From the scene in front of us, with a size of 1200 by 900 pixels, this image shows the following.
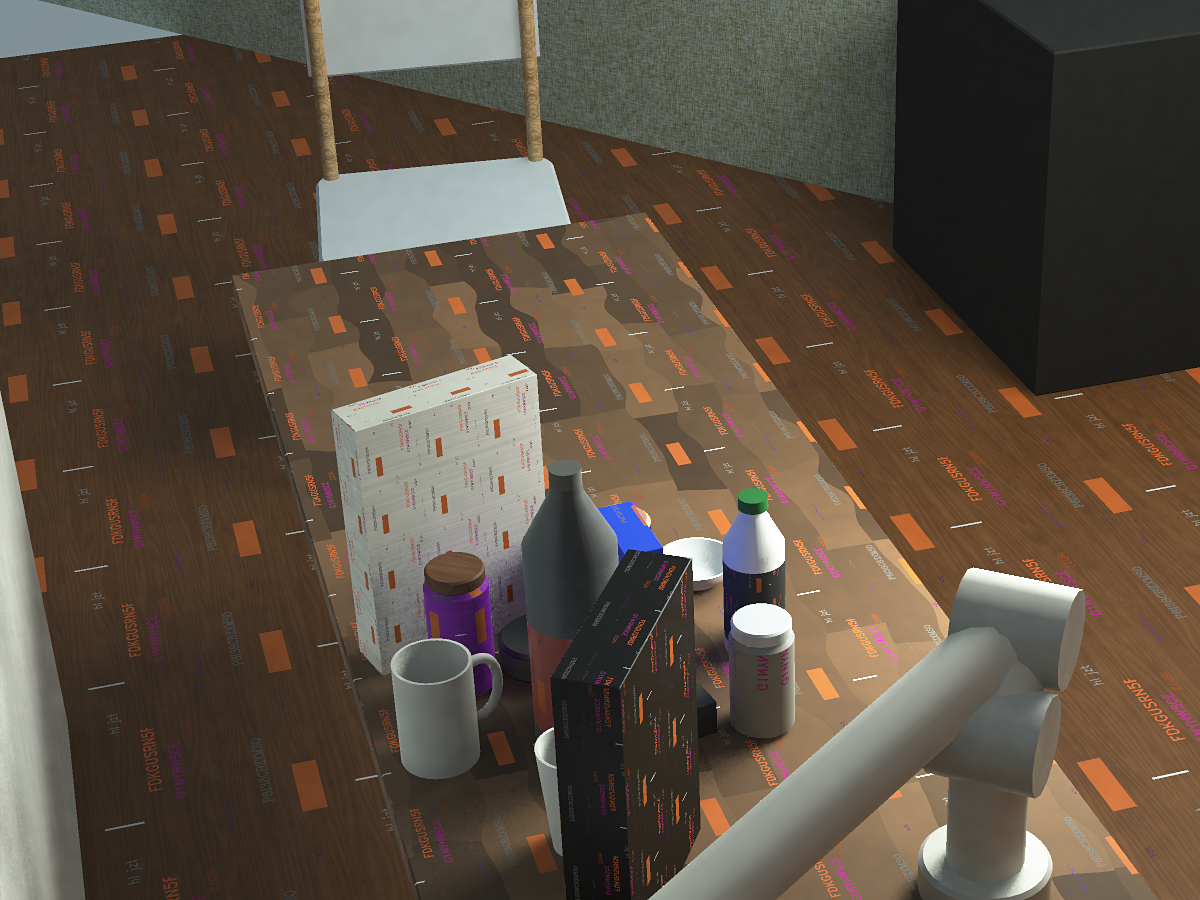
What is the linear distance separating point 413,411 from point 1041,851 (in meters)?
0.719

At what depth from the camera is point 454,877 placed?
197.6 cm

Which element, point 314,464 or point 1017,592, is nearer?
point 1017,592

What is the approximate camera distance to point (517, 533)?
2270 mm

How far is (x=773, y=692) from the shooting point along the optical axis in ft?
6.886

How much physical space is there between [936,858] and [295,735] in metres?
1.631

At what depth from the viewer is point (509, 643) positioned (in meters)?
2.232

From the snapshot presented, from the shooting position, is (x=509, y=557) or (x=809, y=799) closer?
(x=809, y=799)

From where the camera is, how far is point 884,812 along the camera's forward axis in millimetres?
2027

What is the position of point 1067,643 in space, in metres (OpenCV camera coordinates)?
(0.387, 0.160, 1.833)

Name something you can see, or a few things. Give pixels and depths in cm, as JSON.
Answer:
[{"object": "box", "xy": [629, 734], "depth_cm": 175.6}]

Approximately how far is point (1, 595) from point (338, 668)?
1122 millimetres

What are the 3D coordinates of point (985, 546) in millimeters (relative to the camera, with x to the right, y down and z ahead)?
(651, 163, 3734)

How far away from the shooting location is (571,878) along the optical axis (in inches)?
72.03

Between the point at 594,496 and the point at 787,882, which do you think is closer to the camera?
the point at 787,882

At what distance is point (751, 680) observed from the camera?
209.3cm

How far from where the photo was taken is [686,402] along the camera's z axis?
8.977ft

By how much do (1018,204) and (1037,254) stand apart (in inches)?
4.33
